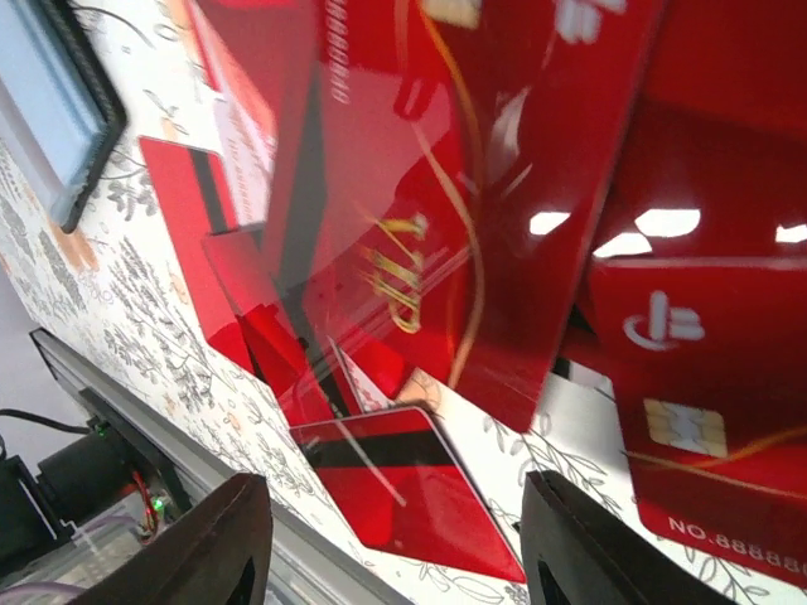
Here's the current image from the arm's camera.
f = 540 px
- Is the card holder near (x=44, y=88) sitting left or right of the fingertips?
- left
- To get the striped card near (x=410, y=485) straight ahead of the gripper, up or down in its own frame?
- down
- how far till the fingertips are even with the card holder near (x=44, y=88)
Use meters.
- 0.130 m
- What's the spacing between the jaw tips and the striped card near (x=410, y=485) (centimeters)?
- 6.1 cm
